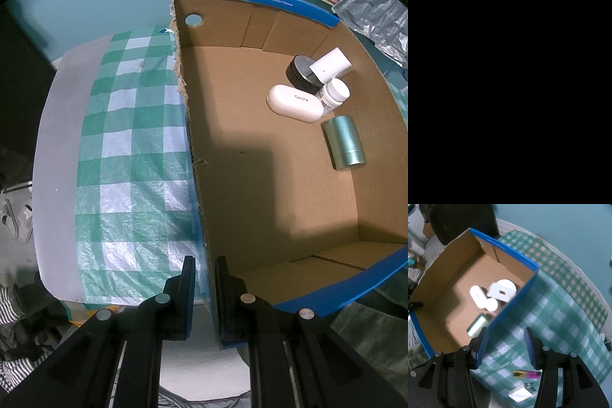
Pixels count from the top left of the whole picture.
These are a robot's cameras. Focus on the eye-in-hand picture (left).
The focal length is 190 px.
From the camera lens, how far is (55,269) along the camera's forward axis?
0.551 ft

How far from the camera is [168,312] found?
72mm

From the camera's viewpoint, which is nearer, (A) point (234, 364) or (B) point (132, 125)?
(B) point (132, 125)

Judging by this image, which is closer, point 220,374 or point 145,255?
point 145,255

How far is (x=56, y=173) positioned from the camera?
0.177m

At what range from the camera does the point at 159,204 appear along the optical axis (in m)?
0.185

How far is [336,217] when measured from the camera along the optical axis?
0.198 metres

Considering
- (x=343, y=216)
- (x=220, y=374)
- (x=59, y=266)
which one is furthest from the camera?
(x=220, y=374)

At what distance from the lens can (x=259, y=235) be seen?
0.616ft

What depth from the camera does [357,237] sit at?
0.650 ft

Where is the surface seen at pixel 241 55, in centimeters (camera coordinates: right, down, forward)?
(5.2, -21.1, 20.8)

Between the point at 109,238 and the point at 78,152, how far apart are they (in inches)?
4.19

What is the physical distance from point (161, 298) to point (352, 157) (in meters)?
0.230

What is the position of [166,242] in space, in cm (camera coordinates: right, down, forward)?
(-3.7, 3.7, 18.3)

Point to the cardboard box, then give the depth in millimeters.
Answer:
[266,188], 193 millimeters

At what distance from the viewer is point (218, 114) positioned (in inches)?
7.72

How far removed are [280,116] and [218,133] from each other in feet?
0.276

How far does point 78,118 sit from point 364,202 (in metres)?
0.380
